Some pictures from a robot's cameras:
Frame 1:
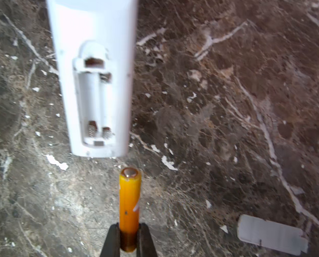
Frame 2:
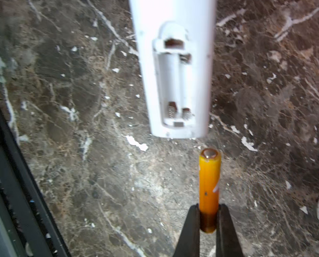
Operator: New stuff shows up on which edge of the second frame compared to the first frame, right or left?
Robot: left
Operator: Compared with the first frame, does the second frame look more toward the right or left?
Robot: left
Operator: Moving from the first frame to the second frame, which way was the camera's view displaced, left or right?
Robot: left
